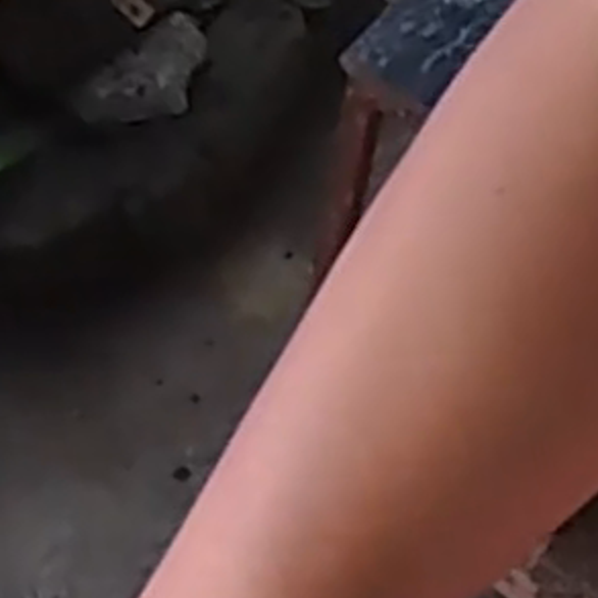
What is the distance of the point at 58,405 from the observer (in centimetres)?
134.4

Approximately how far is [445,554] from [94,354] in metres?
1.063

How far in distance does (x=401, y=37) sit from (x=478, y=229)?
0.535m

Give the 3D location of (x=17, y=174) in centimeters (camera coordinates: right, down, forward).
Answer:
(-26.6, -11.8, 130.1)

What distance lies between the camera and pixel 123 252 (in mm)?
1350

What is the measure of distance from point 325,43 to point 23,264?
402mm

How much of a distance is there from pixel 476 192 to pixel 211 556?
3.98 inches

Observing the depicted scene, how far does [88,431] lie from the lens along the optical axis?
52.48 inches

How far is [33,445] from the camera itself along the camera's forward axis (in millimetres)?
1318

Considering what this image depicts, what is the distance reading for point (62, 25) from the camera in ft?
4.355

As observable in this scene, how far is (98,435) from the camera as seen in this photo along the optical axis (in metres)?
1.334

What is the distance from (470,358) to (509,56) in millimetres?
71

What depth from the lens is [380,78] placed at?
813 mm

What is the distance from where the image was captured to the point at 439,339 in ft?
1.005

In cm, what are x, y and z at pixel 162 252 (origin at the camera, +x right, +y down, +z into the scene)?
(-13.6, -4.7, 138.2)

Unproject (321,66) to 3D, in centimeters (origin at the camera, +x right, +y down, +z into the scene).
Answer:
(2.2, -23.7, 142.7)

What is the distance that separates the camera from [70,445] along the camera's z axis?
1.326 meters
